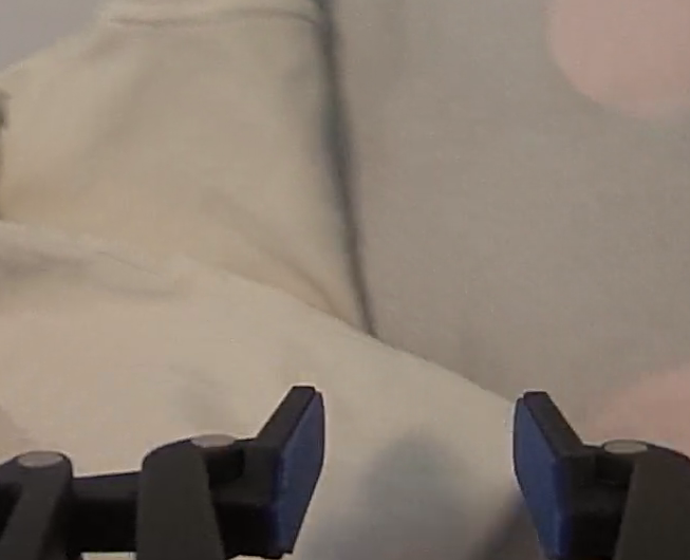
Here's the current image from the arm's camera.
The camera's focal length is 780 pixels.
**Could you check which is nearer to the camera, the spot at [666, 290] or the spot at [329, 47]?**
spot at [666, 290]

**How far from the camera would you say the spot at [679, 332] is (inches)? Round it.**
9

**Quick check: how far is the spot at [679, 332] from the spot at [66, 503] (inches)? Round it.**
8

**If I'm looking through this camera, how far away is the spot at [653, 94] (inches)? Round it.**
9

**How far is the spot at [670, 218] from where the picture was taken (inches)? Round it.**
9

